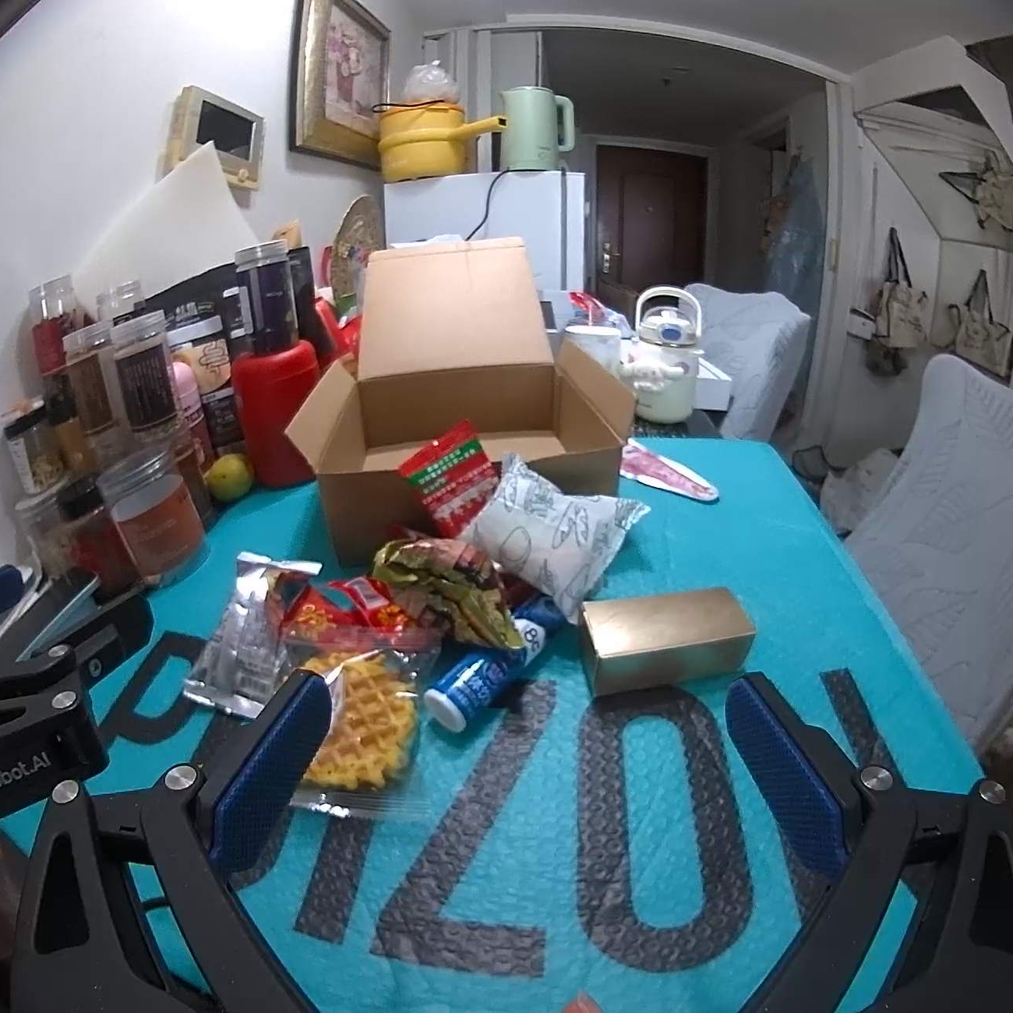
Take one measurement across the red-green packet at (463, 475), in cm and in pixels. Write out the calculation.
Physical span ~ 5.6 cm
Opposite edges: (421, 504), (490, 458)
Span in pixels = sqrt((490 - 421)**2 + (504 - 458)**2) = 83 px
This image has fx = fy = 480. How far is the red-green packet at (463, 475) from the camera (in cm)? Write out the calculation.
Depth = focal length * physical span / span in pixels = 480 * 5.6 / 83 = 32.4 cm
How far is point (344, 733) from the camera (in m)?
0.21
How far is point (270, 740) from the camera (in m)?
0.08
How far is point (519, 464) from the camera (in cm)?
32.0
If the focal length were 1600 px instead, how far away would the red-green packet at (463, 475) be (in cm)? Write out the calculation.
Depth = focal length * physical span / span in pixels = 1600 * 5.6 / 83 = 108.0 cm
